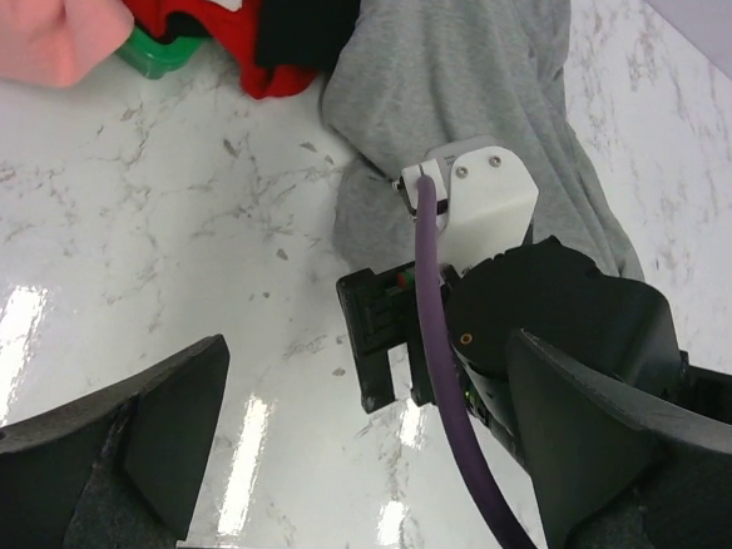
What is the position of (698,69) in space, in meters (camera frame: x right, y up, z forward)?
(0.481, 0.296, 0.704)

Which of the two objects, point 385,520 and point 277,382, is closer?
point 277,382

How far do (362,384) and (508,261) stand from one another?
0.148 metres

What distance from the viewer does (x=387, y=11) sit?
33.9cm

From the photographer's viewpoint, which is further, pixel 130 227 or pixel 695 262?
pixel 695 262

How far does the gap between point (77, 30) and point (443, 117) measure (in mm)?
296

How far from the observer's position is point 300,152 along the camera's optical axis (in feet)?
1.300

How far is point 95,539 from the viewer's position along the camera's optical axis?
0.255ft

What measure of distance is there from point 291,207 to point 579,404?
31.9 centimetres

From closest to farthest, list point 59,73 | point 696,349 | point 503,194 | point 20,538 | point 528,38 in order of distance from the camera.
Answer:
point 20,538 < point 503,194 < point 59,73 < point 528,38 < point 696,349

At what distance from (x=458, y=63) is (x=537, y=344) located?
0.384 metres

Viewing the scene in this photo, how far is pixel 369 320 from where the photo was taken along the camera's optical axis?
27.0 cm

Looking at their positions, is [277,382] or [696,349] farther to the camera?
[696,349]

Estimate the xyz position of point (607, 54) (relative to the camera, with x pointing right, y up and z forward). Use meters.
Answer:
(0.297, 0.271, 0.602)

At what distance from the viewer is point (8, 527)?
0.060 meters

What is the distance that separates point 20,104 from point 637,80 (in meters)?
0.666

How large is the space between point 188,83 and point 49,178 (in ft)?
0.381

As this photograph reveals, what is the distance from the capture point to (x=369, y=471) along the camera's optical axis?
1.318 ft

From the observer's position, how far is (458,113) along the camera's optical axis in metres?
0.456

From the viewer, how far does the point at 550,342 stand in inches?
5.83

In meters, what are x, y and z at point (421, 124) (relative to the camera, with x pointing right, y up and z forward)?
(0.050, 0.135, 0.444)

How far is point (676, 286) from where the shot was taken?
633 mm

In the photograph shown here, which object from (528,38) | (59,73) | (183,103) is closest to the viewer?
(59,73)
